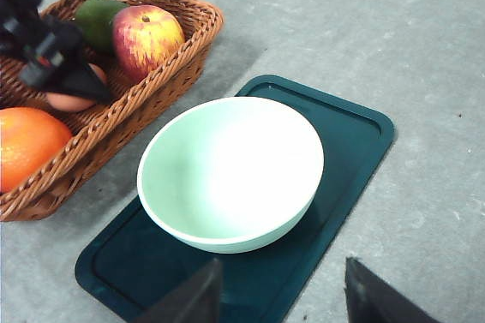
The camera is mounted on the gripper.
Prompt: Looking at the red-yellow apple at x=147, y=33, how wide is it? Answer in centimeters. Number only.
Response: 6.6

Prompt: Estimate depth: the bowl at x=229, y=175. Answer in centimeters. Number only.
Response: 33.7

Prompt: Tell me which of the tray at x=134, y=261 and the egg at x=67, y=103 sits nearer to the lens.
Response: tray

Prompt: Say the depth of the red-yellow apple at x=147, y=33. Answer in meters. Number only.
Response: 0.361

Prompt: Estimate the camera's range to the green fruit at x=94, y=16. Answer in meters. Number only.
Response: 0.410

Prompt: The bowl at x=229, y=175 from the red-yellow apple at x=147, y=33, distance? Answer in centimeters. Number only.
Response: 15.5

